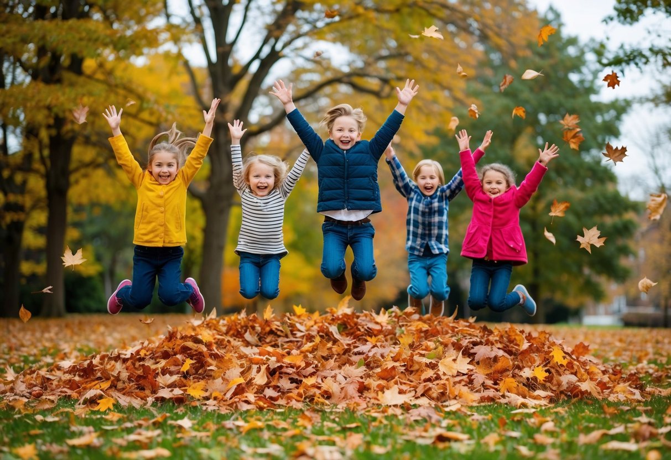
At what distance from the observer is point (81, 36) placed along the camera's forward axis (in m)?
11.8

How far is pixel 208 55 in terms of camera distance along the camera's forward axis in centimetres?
1540

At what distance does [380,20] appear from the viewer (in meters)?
15.1

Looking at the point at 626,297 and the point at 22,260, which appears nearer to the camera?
the point at 22,260

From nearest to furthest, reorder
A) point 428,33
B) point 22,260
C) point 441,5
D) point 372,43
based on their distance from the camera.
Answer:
1. point 428,33
2. point 441,5
3. point 372,43
4. point 22,260

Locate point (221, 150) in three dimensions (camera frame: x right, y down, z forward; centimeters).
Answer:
(-248, -174, 1503)

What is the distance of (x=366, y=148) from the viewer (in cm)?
720

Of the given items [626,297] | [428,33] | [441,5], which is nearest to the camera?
[428,33]

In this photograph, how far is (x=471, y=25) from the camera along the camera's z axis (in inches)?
600

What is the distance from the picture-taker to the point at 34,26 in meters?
12.0

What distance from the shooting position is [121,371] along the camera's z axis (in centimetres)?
597

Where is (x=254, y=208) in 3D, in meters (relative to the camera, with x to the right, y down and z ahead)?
(-0.85, -0.23, 7.27)

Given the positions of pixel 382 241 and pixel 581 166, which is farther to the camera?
pixel 382 241

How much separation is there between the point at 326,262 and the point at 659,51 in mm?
5351

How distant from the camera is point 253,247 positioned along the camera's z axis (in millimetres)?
7293

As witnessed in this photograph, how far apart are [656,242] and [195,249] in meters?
22.0

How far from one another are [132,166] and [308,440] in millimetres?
3745

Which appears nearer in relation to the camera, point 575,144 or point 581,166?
point 575,144

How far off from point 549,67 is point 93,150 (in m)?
16.1

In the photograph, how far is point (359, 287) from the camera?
7.61m

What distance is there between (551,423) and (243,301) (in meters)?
28.3

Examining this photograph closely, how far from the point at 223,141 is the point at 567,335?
27.8 feet

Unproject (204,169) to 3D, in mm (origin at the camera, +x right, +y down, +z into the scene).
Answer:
(-4507, -2091, 23875)
